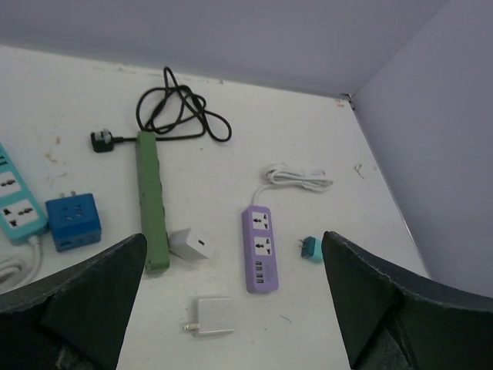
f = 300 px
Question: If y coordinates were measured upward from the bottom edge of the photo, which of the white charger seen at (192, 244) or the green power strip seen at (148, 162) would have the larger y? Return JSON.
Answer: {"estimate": "the green power strip"}

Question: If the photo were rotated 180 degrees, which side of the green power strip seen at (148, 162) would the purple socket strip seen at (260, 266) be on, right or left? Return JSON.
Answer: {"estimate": "left"}

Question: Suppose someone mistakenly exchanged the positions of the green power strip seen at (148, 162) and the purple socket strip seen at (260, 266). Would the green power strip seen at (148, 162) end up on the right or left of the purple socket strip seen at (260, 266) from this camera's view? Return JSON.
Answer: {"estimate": "right"}

